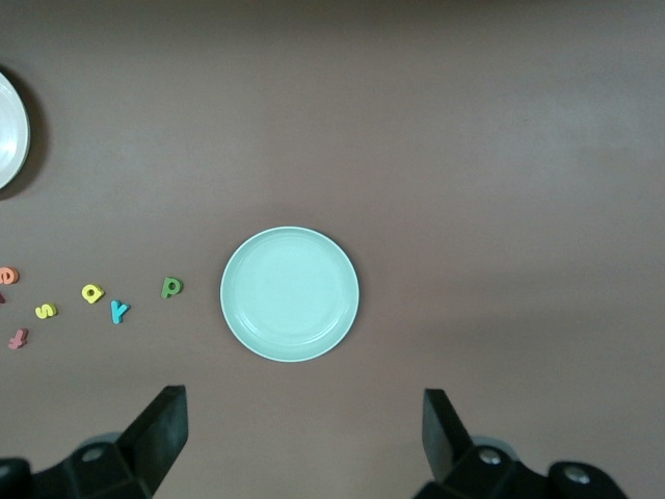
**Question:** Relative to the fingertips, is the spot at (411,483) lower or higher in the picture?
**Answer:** lower

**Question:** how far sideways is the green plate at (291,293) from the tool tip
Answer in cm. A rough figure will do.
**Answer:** 5 cm left

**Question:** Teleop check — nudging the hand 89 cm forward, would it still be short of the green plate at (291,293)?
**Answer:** no

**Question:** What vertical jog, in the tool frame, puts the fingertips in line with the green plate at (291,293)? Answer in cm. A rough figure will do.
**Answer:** 5 cm down

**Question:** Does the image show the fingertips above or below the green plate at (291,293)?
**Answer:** below

